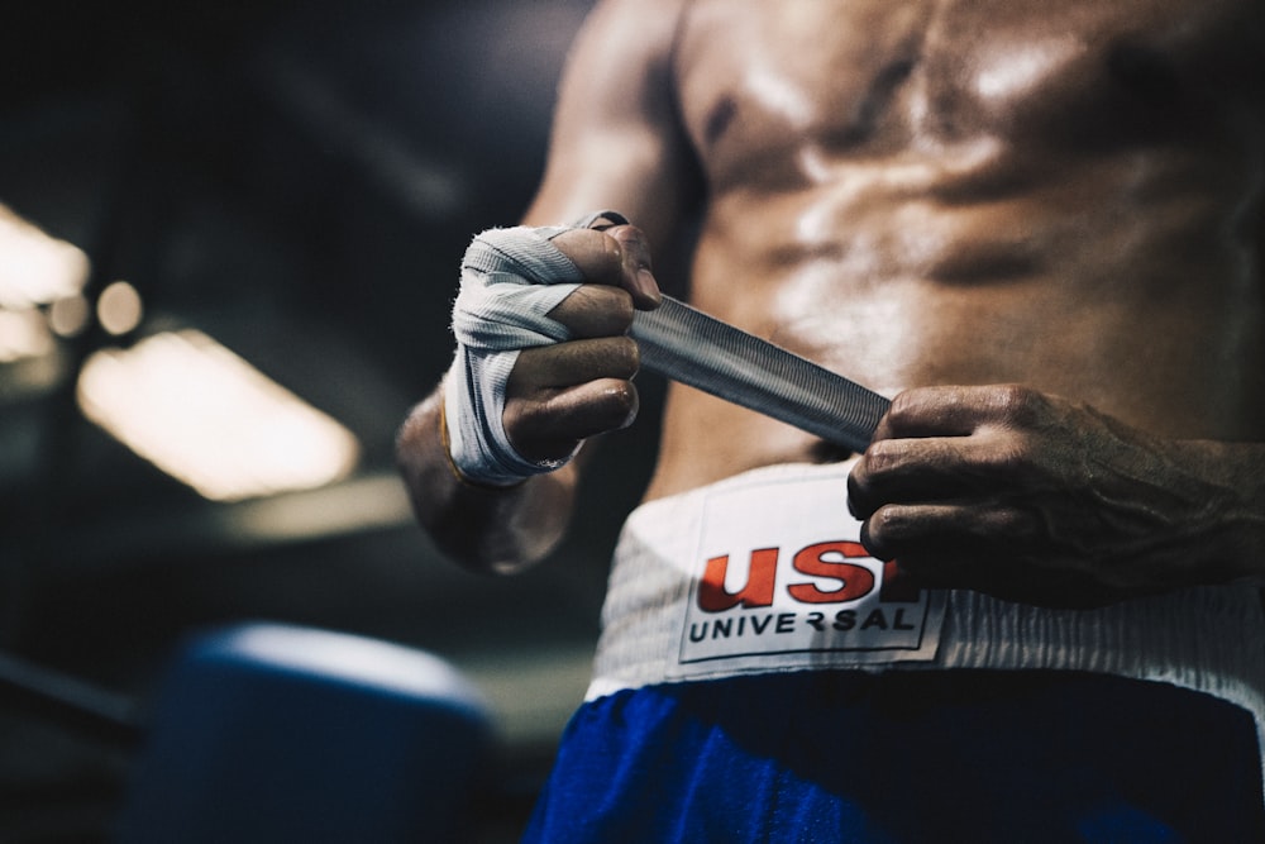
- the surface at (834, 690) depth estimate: 82.4 cm
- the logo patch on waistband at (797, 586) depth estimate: 84.3 cm
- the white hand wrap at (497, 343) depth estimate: 77.0 cm
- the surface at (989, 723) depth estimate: 80.1 cm
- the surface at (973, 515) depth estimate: 75.7 cm
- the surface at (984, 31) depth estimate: 96.6 cm
